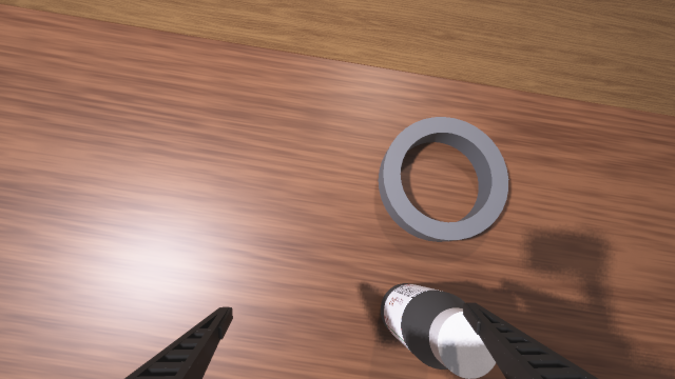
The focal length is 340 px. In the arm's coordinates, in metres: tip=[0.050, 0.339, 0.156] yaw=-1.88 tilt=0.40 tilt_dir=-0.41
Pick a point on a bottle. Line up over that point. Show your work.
Bottle: at (436, 330)
Spot straight below the gripper: (334, 287)
Offset right in the image ≈ 0.045 m
Offset up in the image ≈ -0.013 m
Image right, in the arm's axes = (cos(yaw), sin(yaw)) = (cos(-1.88), sin(-1.88)) = (-0.304, -0.953)
Image up, in the arm's axes = (-sin(yaw), cos(yaw)) = (0.953, -0.304)
Move = offset right · image right + offset up · image up = 0.045 · (-0.304, -0.953) + (-0.013) · (0.953, -0.304) = (-0.026, -0.039) m
Target = tip + move = (0.050, 0.339) + (-0.026, -0.039) = (0.024, 0.300) m
Distance to move = √((-0.026)² + (-0.039)²) = 0.047 m
Lined up already (within 0.02 m)? 0.047 ≥ 0.02, so no
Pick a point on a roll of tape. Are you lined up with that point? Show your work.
Roll of tape: at (480, 161)
Spot straight below the gripper: (334, 287)
Offset right in the image ≈ 0.127 m
Offset up in the image ≈ 0.103 m
Image right, in the arm's axes = (cos(yaw), sin(yaw)) = (cos(-1.88), sin(-1.88)) = (-0.304, -0.953)
Image up, in the arm's axes = (-sin(yaw), cos(yaw)) = (0.953, -0.304)
Move = offset right · image right + offset up · image up = 0.127 · (-0.304, -0.953) + 0.103 · (0.953, -0.304) = (0.060, -0.152) m
Target = tip + move = (0.050, 0.339) + (0.060, -0.152) = (0.110, 0.187) m
Distance to move = √(0.060² + (-0.152)²) = 0.163 m
Lined up (within 0.02 m)? 0.163 ≥ 0.02, so no
